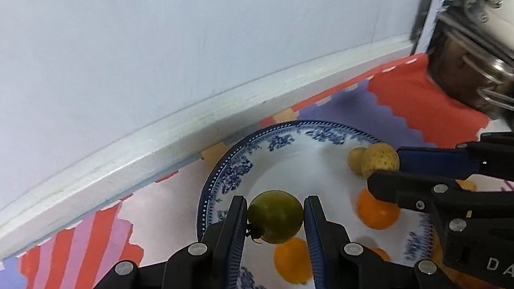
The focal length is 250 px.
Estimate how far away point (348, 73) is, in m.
0.32
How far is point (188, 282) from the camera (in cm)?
6.0
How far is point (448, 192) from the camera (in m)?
0.09
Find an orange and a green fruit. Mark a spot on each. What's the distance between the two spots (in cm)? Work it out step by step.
Orange: at (377, 214), depth: about 19.0 cm
Green fruit: at (274, 214), depth: about 11.1 cm
Difference in the image plane: about 9.1 cm
Depth difference = 19.0 - 11.1 = 7.9 cm
Total distance = sqrt(difference in the image plane^2 + depth difference^2) = sqrt(9.1^2 + 7.9^2) = 12.1 cm
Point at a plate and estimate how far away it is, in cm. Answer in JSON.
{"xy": [298, 158], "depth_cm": 25.6}
